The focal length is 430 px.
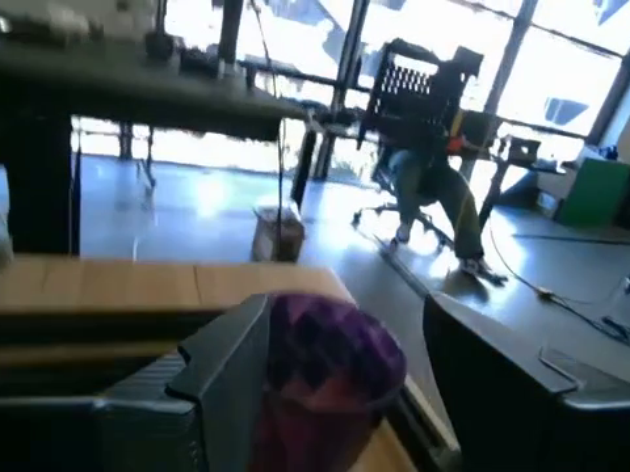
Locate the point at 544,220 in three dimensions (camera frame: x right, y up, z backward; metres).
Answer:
(2.322, 0.153, -4.348)

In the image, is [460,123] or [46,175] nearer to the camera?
[46,175]

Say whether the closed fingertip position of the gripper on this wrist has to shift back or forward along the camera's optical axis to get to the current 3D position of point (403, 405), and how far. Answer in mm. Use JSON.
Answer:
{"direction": "forward", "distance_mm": 213}

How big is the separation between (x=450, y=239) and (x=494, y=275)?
0.368m

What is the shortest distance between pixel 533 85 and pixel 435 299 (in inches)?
179.16

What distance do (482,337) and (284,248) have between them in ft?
7.105

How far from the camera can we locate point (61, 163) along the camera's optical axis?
58.2 centimetres

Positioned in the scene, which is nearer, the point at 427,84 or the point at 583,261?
the point at 427,84

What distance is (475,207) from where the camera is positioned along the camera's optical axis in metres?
2.610

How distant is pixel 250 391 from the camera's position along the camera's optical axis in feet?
0.278

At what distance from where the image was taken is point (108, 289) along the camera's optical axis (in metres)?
0.362

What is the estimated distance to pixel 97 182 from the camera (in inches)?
105.03

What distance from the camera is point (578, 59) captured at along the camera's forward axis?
3.977 meters

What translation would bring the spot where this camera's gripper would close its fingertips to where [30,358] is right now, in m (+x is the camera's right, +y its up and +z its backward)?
(-0.193, -0.060, -0.162)

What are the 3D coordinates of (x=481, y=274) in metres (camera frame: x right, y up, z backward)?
(1.046, -0.244, -2.703)

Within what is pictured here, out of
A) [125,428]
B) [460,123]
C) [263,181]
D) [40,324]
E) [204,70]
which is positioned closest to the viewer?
[125,428]

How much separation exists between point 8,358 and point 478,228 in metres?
2.658

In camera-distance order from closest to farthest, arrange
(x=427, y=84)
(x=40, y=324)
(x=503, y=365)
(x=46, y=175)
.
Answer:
(x=503, y=365) → (x=40, y=324) → (x=46, y=175) → (x=427, y=84)

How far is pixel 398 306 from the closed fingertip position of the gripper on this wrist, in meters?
2.122

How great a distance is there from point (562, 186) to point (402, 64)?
124.41 inches

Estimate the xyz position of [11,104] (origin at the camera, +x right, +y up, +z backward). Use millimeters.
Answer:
(-386, 167, -533)

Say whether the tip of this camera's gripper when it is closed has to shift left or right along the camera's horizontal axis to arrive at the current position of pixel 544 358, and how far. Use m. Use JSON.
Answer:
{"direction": "right", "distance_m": 0.028}

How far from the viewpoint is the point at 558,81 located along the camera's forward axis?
4017 millimetres

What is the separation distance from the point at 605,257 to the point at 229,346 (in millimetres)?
4459

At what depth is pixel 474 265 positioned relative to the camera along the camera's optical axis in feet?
8.898

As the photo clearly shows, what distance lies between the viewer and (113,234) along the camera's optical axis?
2145mm

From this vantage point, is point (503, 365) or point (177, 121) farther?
point (177, 121)
